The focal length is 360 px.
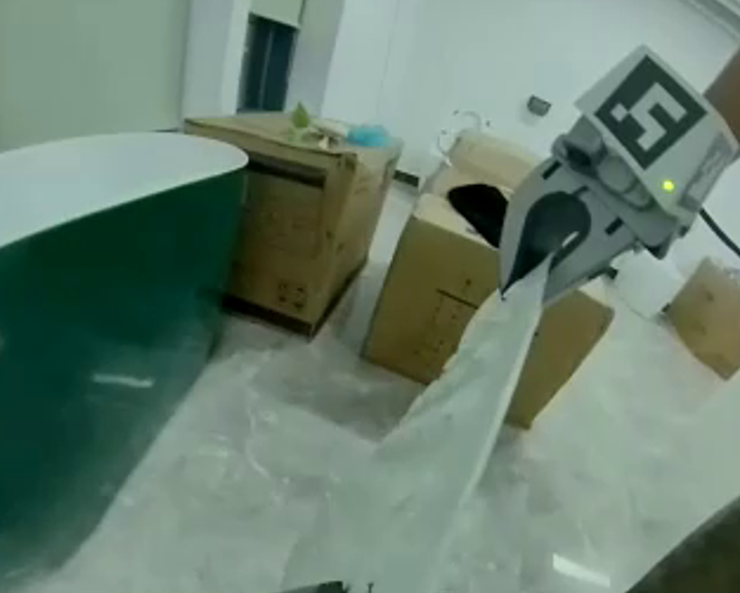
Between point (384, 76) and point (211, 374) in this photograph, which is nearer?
point (211, 374)

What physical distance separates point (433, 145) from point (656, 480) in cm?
339.6

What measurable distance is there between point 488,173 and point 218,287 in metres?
0.98

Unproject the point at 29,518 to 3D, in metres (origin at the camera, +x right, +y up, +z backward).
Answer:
(-0.466, -0.266, -0.299)

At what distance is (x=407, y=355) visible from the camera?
1.11 meters

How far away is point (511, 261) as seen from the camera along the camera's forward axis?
29.2 centimetres

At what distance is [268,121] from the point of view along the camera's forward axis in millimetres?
1130

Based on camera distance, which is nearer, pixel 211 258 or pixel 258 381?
pixel 211 258

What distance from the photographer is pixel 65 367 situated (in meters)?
0.35

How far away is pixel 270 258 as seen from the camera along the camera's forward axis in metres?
1.07

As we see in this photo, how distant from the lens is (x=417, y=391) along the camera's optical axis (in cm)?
111.3

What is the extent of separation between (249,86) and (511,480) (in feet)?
8.59

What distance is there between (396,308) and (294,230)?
0.36 m

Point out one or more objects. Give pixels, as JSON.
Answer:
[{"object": "mat", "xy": [452, 473]}]

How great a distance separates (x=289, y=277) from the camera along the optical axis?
1088 millimetres

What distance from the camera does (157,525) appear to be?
534mm

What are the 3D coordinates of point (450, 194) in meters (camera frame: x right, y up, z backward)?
(0.259, 0.336, -1.201)

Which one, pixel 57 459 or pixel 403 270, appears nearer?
pixel 57 459
